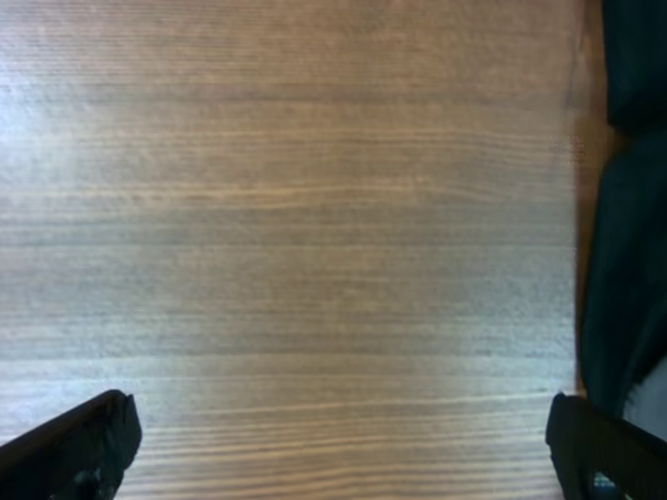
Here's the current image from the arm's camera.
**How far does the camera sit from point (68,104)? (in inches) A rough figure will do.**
8

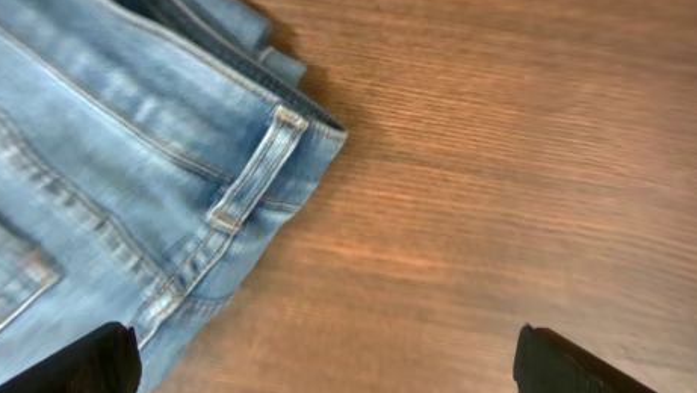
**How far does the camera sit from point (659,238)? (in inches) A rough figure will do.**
9

